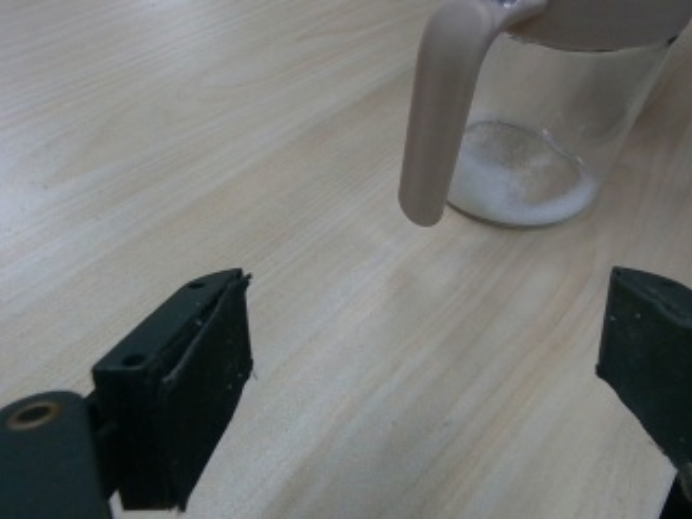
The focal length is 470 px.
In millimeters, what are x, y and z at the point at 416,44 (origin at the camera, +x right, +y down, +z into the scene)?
(44, -134, 288)

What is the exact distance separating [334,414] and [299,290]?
0.047 meters

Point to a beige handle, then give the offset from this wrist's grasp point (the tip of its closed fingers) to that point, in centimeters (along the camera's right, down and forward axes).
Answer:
[440,120], offset (0.6, -4.7, 1.7)

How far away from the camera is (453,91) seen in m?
0.122

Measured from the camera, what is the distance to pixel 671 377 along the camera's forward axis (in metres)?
0.070

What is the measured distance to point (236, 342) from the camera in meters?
0.092

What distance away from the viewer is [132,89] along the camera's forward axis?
0.252m

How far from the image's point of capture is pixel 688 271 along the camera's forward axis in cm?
17.5

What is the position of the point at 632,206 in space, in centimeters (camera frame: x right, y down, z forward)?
(12.8, -2.4, 19.8)

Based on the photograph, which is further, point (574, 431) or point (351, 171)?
point (351, 171)

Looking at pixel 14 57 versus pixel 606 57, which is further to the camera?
pixel 14 57

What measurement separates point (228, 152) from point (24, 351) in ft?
0.364

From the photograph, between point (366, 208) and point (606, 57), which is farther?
point (366, 208)

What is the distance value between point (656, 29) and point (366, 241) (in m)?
0.115

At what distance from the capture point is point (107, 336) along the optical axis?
16.0 centimetres

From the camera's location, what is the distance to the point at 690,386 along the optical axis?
0.216 ft

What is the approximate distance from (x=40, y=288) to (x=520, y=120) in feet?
0.575

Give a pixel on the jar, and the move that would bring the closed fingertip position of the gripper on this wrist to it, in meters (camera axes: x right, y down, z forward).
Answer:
(548, 130), offset (0.049, -0.052, 0.043)

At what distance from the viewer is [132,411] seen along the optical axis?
0.066 metres
